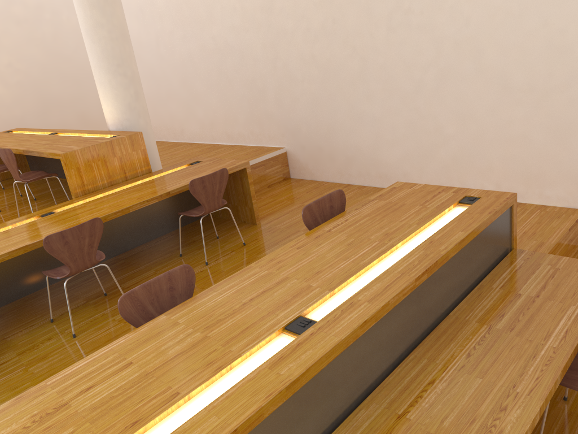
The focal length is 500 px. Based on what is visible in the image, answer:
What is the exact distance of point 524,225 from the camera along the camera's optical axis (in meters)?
3.77

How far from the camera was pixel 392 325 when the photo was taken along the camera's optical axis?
198 centimetres

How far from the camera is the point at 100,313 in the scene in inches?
137

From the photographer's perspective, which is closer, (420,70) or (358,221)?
(358,221)

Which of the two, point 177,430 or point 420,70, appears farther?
point 420,70

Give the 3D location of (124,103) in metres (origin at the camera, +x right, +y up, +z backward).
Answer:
(-1.60, 1.10, -4.86)

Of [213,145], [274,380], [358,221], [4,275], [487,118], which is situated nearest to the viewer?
[274,380]

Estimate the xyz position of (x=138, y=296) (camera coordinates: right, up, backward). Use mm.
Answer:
(-647, -342, -2145)

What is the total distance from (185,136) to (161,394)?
19.6 ft

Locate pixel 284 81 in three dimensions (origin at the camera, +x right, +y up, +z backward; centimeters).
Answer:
(-5, 150, -554)

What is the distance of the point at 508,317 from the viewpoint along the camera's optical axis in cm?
222

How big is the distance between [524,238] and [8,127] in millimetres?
6758

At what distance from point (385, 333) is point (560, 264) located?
1221 millimetres

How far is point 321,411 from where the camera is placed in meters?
1.71

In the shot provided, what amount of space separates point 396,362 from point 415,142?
3041mm

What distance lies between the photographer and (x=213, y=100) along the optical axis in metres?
6.51

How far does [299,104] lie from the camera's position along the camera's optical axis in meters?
5.51

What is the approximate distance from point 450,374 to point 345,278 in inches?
21.6

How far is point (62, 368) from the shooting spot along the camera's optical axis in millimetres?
2908

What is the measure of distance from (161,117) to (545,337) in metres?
6.48

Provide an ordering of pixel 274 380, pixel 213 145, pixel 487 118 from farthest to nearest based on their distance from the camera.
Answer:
pixel 213 145 → pixel 487 118 → pixel 274 380

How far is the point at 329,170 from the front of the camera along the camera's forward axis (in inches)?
219

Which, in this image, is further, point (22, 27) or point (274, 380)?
point (22, 27)
